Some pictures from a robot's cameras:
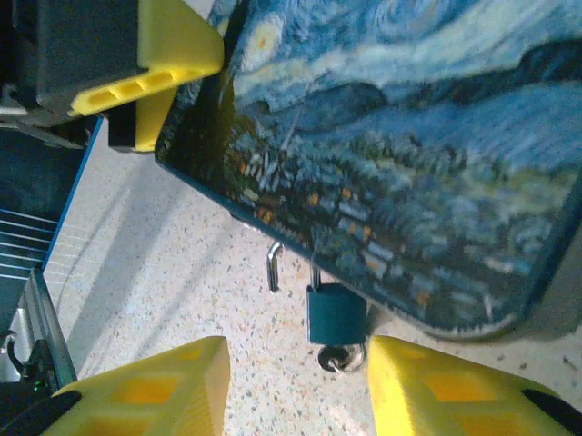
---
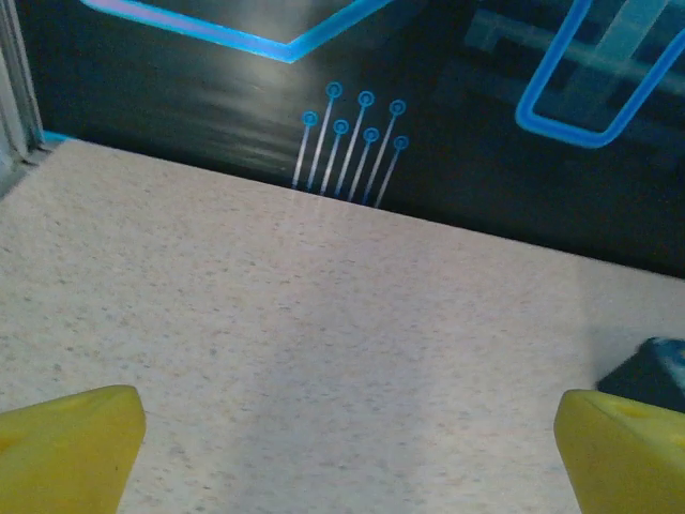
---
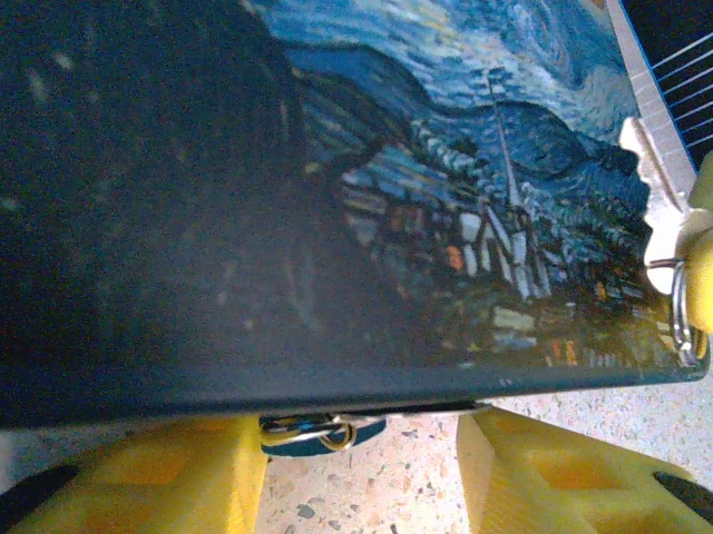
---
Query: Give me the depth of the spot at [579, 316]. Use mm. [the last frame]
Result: 61
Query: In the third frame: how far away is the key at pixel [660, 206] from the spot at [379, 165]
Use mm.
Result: 55
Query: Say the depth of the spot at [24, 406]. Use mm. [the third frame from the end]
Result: 358
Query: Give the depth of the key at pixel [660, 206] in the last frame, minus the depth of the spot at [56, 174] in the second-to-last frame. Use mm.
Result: -357
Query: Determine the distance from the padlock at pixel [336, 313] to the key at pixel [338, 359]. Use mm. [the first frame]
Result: 26
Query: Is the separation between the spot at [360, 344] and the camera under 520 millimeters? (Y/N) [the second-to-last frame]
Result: Y
